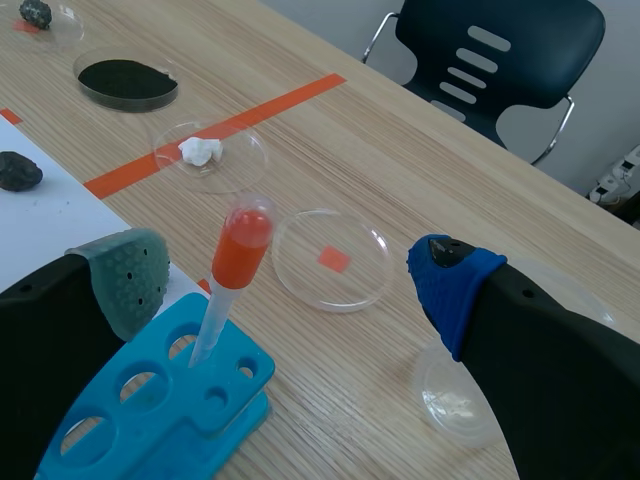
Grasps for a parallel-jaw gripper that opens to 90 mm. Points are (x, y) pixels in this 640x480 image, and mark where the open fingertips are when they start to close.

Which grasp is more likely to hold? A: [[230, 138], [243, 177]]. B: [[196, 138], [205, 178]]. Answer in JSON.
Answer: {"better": "B", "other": "misses"}

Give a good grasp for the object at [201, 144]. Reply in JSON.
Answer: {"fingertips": [[157, 160], [242, 154]]}

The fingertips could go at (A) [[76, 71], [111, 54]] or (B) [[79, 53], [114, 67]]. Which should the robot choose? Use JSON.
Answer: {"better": "B", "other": "too_narrow"}

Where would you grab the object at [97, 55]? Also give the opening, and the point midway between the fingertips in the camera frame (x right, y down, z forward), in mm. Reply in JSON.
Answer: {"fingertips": [[71, 54], [117, 70]], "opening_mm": 45, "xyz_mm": [-218, -165, 363]}

